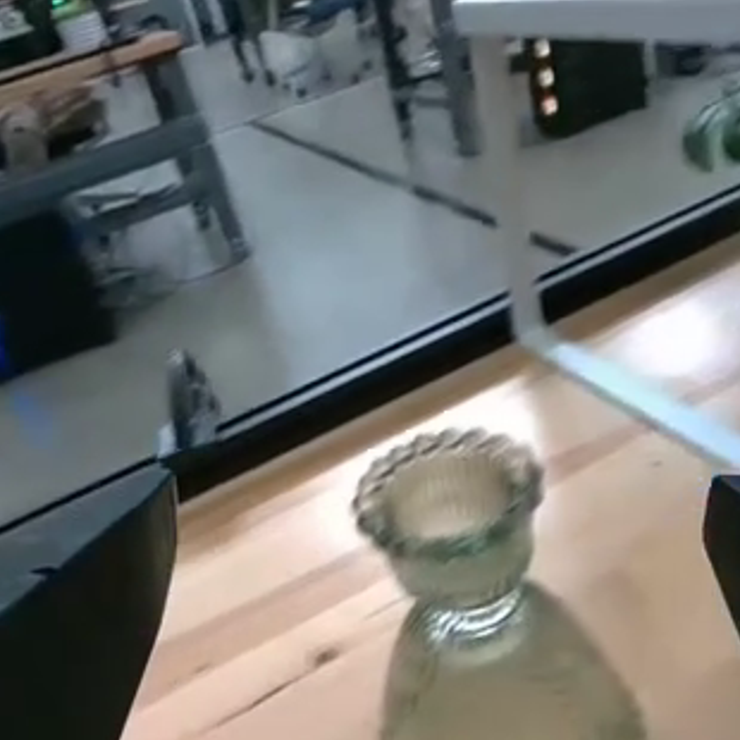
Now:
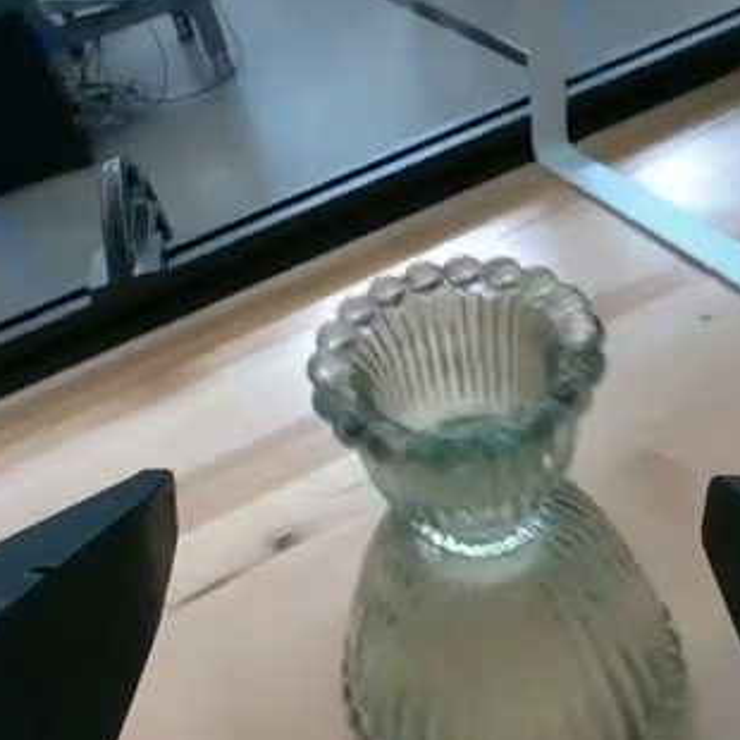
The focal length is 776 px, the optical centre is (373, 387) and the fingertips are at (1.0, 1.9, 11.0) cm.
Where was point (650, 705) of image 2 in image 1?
out of view
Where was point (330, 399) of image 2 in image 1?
[367, 523]
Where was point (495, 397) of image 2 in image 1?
[474, 520]
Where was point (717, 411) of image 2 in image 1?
[666, 538]
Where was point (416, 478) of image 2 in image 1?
[425, 572]
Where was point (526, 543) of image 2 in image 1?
[512, 624]
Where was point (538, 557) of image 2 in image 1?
[523, 636]
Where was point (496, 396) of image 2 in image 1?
[475, 519]
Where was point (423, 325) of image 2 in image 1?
[427, 475]
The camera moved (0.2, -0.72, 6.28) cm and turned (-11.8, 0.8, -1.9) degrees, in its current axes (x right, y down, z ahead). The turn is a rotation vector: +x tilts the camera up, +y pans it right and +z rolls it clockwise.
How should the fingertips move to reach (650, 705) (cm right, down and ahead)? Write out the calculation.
Same point in image 1: out of view, so can't triangulate
Estimated depth ≈ 15.5 cm
Right of the camera = (x − centre x) × depth / focal length = (650 − 373) × 15.5 / 776 = 5.5 cm
Down from the camera = (y − centre y) × depth / focal length = (705 − 387) × 15.5 / 776 = 6.4 cm
Offset = (right, down, depth) − fingertips = (5.5, 6.4, 15.5) − (1.0, 1.9, 11.0) = (4.5, 4.5, 4.5) cm
Between the fingers? no
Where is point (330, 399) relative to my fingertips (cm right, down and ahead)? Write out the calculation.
Same point in image 1: (367, 523)
Lens distortion: small
With the camera's turn undone = (367, 523) rotated by (11.8, -0.8, 1.9) degrees = (354, 361)
Shift in y = 361 − 399 = -38 px
Pixels from centre = 361 − 387 = -26 px
Depth = (focal length × move down − pixels from centre × move ahead) / shift = (776 × (-0.72) − (-26) × 6.28) / (-38) = (-558.72 − (-163.28)) / (-38) = -395.44 / (-38) = 10.4 cm
Right of the camera = (x − centre x) × depth / focal length = (330 − 373) × 10.4 / 776 = -0.6 cm
Down from the camera = (y − centre y) × depth / focal length = (399 − 387) × 10.4 / 776 = 0.2 cm
Offset = (right, down, depth) − fingertips = (-0.6, 0.2, 10.4) − (1.0, 1.9, 11.0) = (-1.6, -1.7, -0.6) cm
Between the fingers? no
